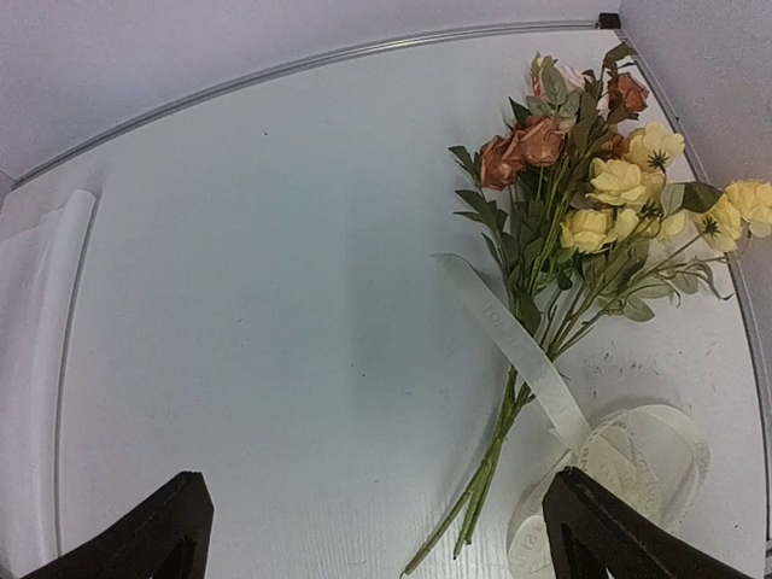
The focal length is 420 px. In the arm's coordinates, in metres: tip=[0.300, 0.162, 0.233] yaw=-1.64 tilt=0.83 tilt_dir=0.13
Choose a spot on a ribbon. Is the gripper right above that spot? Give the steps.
Ribbon: at (653, 465)
Spot straight below the gripper: (441, 453)
Error right in the picture ~ 0.175 m
Error up in the picture ~ -0.026 m
Picture right, in the arm's axes = (cos(yaw), sin(yaw)) = (cos(-1.64), sin(-1.64)) = (-0.069, -0.998)
Picture up, in the arm's axes = (-sin(yaw), cos(yaw)) = (0.998, -0.069)
Move = error right * picture right + error up * picture up = 0.175 * (-0.069, -0.998) + (-0.026) * (0.998, -0.069) = (-0.038, -0.173) m
New position = tip + move = (0.300, 0.162) + (-0.038, -0.173) = (0.262, -0.011) m
Distance to move = sqrt((-0.038)**2 + (-0.173)**2) = 0.177 m
Lined up (within 0.02 m)? 0.177 >= 0.02, so no
